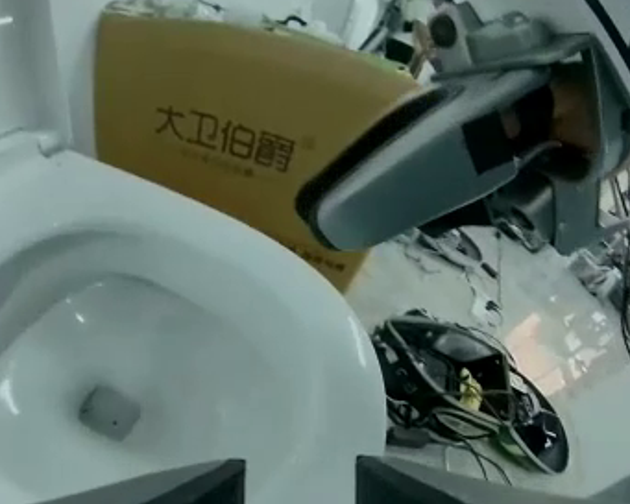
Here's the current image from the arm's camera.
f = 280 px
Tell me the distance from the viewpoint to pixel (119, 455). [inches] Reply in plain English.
Pixel (119, 455) appears at a camera distance of 11.1in.
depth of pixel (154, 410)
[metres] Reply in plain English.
The camera is separated from pixel (154, 410) by 0.335m.
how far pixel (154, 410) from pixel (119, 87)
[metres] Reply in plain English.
The straight-line distance between pixel (154, 410) and pixel (119, 87) is 0.714m.
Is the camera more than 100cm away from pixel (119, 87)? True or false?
False.
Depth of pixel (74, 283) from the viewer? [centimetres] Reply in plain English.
Seen from the camera, pixel (74, 283) lies at a depth of 29.1cm.
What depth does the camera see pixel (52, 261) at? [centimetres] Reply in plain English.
The estimated depth of pixel (52, 261) from the camera is 25.6cm.
